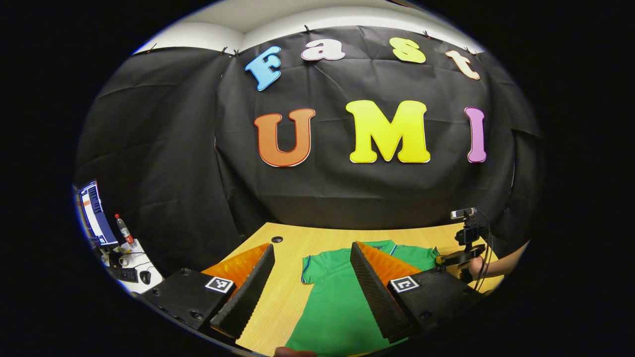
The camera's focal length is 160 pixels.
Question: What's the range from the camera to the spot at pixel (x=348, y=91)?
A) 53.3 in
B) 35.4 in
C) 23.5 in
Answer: C

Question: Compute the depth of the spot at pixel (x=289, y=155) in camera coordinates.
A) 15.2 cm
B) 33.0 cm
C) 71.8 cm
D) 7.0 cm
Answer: C

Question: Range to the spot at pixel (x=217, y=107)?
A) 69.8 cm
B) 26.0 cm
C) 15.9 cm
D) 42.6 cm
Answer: A

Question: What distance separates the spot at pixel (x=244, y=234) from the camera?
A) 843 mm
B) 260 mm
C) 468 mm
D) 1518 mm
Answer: A

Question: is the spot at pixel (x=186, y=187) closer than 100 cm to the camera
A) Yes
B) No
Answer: A

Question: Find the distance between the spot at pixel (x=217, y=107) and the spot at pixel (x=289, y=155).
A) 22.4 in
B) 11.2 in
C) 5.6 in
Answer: A

